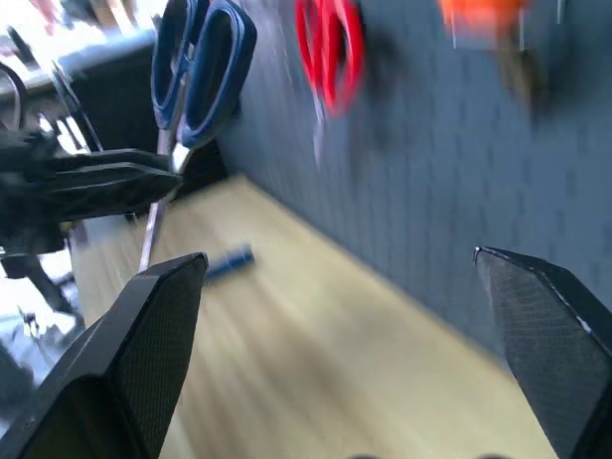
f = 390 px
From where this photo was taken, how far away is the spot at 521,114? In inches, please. 8.4in
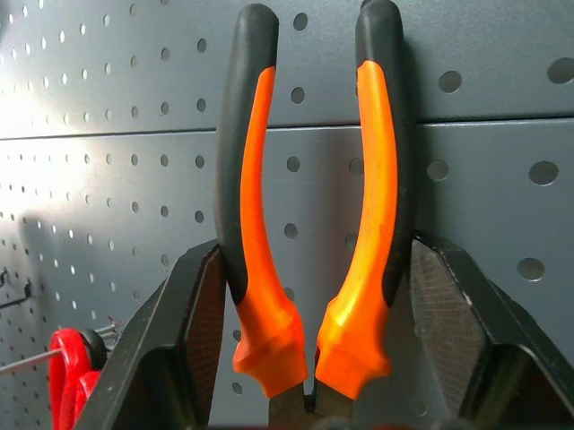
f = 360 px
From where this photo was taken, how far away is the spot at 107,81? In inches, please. 7.5in
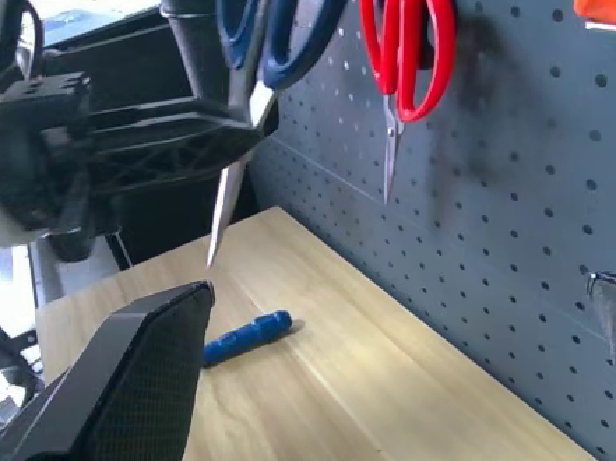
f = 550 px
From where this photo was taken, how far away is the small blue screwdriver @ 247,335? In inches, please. 18.6in
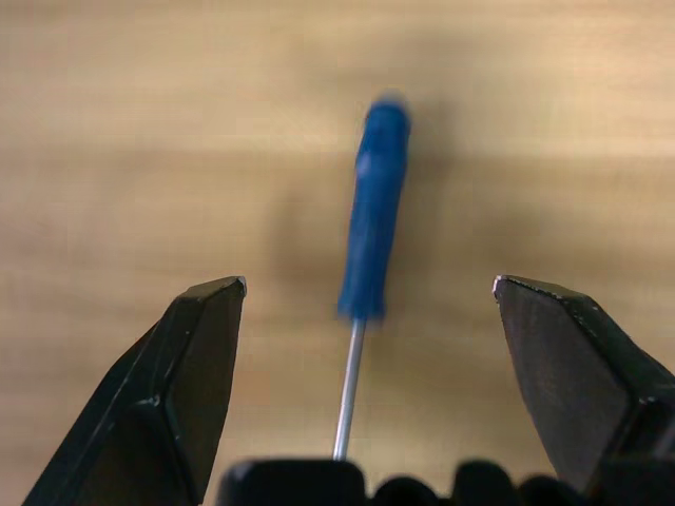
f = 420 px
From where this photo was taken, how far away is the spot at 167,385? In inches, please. 2.5in
